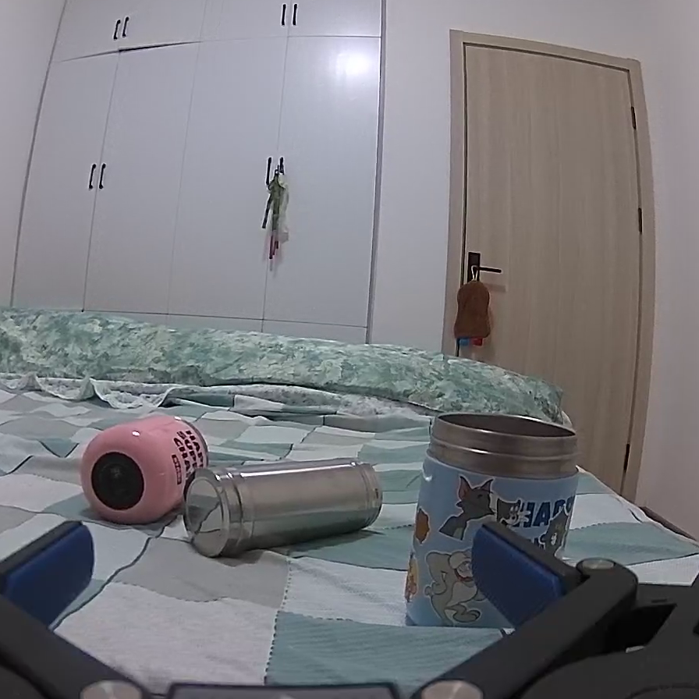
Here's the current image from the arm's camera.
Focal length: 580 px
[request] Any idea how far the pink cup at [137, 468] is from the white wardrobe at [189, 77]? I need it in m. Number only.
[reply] 2.5
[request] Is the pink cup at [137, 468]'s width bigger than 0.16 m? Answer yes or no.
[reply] No
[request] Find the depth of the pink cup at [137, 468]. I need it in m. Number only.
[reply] 0.4
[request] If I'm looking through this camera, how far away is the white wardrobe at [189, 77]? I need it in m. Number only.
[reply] 2.4
